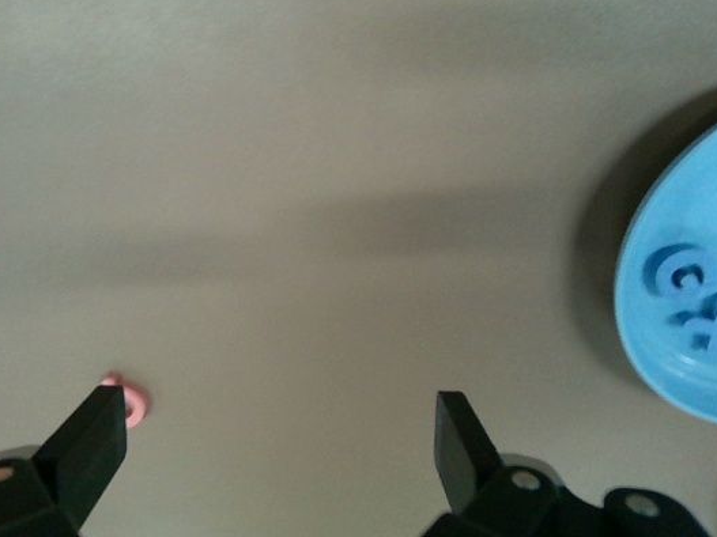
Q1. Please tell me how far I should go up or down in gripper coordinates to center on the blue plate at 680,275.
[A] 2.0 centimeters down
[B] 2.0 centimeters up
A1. B

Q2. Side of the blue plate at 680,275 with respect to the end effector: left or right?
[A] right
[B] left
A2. A

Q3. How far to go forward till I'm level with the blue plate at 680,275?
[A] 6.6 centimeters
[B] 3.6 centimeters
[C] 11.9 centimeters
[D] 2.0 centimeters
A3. C

